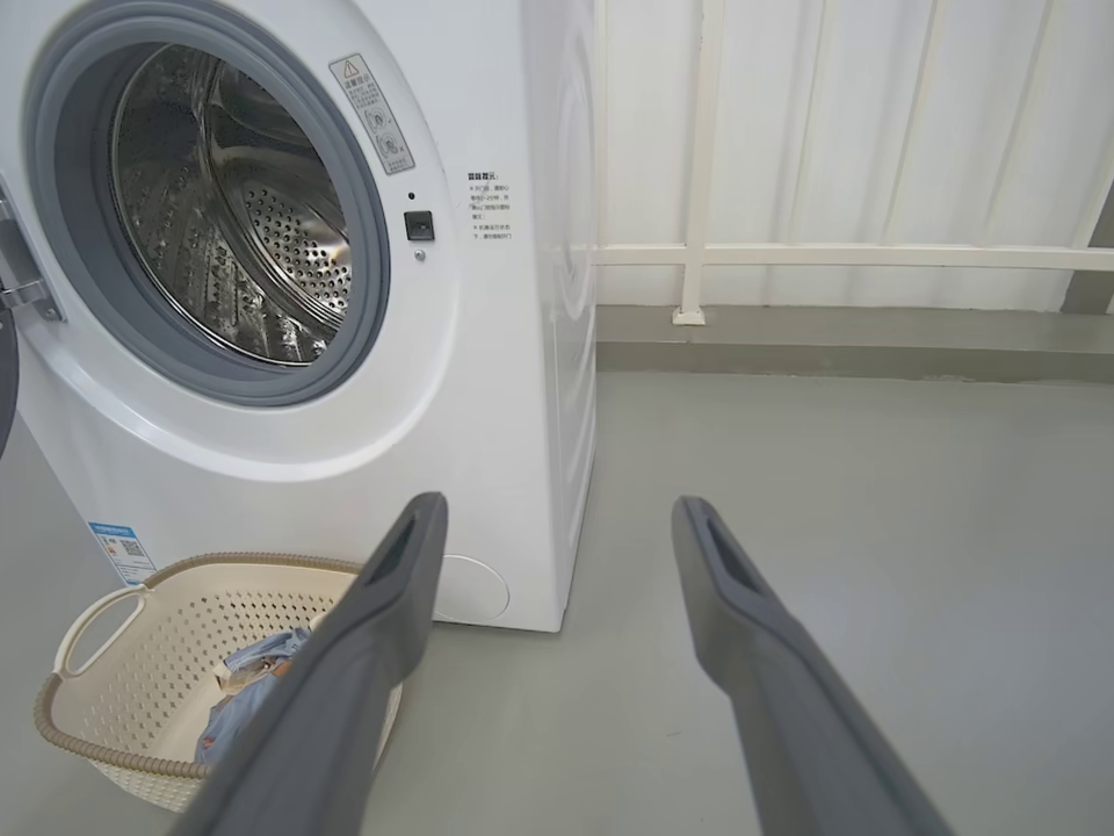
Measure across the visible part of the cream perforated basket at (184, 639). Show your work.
Real size ≈ 22.4 cm
Endpoints: (93, 763), (249, 553)
Apparent size = sqrt((249 - 93)^2 + (763 - 553)^2) = 262 px
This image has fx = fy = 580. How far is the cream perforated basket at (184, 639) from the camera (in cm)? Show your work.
Depth = focal length * real size / apparent size = 580 * 22.4 / 262 = 49.6 cm
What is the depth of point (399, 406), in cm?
51.7
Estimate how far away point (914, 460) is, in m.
0.881
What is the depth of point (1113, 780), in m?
0.451
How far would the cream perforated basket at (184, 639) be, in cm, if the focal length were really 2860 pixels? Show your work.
Depth = focal length * real size / apparent size = 2860 * 22.4 / 262 = 244.5 cm
